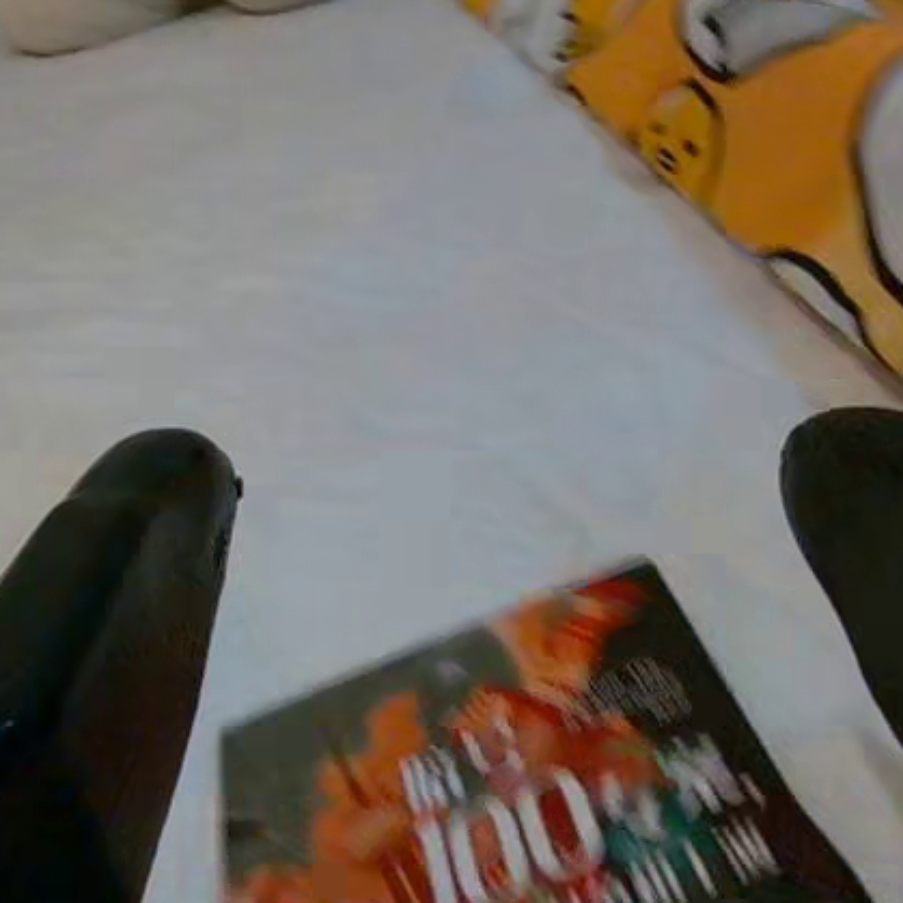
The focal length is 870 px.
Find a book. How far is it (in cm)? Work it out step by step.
Location: (552, 766)
Opposite edges: (224, 783), (754, 735)
Size in pixels = √((754 − 224)² + (783 − 735)²) = 532 px
True size ≈ 14.4 cm
Distance from the camera = focal length × true size / size in pixels = 870 × 14.4 / 532 = 23.5 cm
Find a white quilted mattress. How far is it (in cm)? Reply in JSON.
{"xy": [324, 238], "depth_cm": 52.4}
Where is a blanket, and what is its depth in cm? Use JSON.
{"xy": [888, 91], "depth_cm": 33.0}
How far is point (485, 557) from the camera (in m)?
0.299
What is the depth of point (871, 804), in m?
0.194
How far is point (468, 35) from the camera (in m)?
0.795
